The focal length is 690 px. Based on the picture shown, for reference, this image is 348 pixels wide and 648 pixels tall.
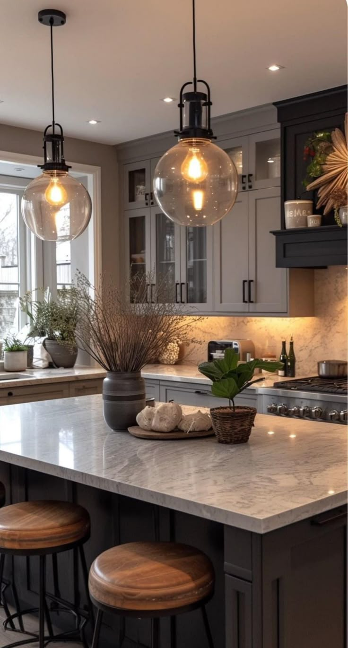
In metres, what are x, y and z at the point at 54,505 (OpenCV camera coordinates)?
(-0.45, 0.68, 2.59)

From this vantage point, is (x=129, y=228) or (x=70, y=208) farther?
(x=129, y=228)

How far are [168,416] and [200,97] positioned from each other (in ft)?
4.00

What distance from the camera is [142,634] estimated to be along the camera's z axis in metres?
2.54

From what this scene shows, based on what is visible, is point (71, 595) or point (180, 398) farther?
point (180, 398)

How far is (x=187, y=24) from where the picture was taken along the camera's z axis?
327 cm

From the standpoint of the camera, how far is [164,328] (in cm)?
290

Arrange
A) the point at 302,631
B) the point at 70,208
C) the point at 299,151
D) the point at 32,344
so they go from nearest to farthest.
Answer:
the point at 302,631 < the point at 70,208 < the point at 299,151 < the point at 32,344

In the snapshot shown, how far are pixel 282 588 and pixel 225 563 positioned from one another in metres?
0.17

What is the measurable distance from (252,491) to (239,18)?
2254mm

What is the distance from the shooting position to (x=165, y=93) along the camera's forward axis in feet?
14.3

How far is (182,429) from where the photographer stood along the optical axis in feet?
9.10

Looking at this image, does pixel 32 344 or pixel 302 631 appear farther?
pixel 32 344

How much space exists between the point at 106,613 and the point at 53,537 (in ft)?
1.94

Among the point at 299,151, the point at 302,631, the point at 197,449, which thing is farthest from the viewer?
the point at 299,151

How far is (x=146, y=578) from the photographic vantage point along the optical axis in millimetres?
1923

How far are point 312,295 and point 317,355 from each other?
435 mm

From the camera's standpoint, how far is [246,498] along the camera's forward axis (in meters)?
1.91

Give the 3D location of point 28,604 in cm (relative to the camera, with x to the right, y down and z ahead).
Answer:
(-67, 129, 316)

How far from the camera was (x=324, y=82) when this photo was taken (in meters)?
4.20

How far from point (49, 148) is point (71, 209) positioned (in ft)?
0.94

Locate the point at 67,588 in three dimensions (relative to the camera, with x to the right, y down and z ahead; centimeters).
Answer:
(-45, 112, 292)

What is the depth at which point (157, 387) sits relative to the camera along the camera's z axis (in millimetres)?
5184
